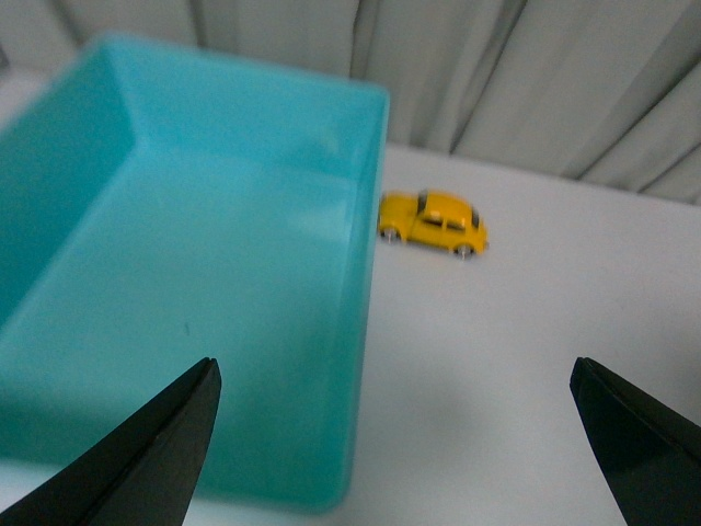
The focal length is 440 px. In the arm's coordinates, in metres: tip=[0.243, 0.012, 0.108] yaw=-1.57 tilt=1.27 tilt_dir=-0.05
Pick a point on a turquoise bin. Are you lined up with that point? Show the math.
Turquoise bin: at (227, 273)
Where the gripper would land, going straight down: (318, 498)
Offset right in the image: about -0.074 m
Offset up in the image: about 0.183 m
Image right, in the arm's axes = (cos(yaw), sin(yaw)) = (cos(-1.57), sin(-1.57)) = (0.001, -1.000)
Image up, in the arm's axes = (-sin(yaw), cos(yaw)) = (1.000, 0.001)
Move = offset right * image right + offset up * image up = -0.074 * (0.001, -1.000) + 0.183 * (1.000, 0.001) = (0.183, 0.074) m
Goal = tip + move = (0.243, 0.012) + (0.183, 0.074) = (0.426, 0.086) m
Length of the move = sqrt(0.183^2 + 0.074^2) = 0.197 m
Lined up (within 0.02 m)? 0.197 >= 0.02, so no
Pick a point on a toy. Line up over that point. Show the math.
Toy: at (432, 218)
Where the gripper would land, going straight down: (318, 498)
Offset right in the image: about 0.092 m
Offset up in the image: about 0.240 m
Image right, in the arm's axes = (cos(yaw), sin(yaw)) = (cos(-1.57), sin(-1.57)) = (0.001, -1.000)
Image up, in the arm's axes = (-sin(yaw), cos(yaw)) = (1.000, 0.001)
Move = offset right * image right + offset up * image up = 0.092 * (0.001, -1.000) + 0.240 * (1.000, 0.001) = (0.240, -0.092) m
Goal = tip + move = (0.243, 0.012) + (0.240, -0.092) = (0.483, -0.080) m
Length of the move = sqrt(0.240^2 + (-0.092)^2) = 0.257 m
Already lined up (within 0.02 m)? 0.257 >= 0.02, so no
